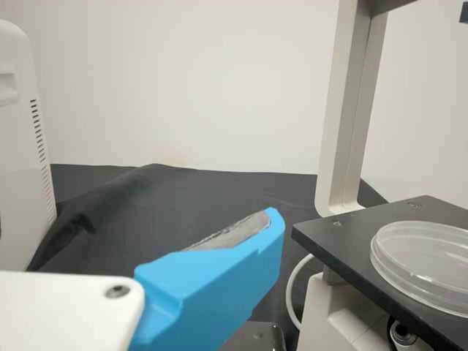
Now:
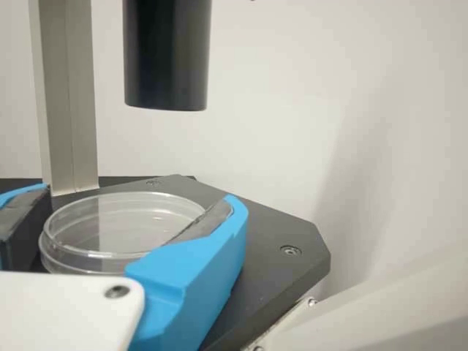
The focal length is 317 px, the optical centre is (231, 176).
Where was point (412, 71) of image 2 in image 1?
out of view
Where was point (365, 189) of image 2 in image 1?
out of view
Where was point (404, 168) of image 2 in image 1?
out of view
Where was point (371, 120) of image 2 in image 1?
out of view
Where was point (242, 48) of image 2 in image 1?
out of view
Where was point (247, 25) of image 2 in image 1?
out of view
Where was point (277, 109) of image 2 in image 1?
out of view
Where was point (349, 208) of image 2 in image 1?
out of view
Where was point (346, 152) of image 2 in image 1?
out of view
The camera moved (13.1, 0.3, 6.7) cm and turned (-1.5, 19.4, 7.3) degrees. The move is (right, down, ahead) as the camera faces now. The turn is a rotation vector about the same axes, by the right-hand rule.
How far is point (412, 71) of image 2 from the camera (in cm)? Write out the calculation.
In image 1: out of view, so can't triangulate
Estimated depth ≈ 35.7 cm
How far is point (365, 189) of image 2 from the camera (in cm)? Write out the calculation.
In image 1: out of view, so can't triangulate
Estimated depth ≈ 40.8 cm
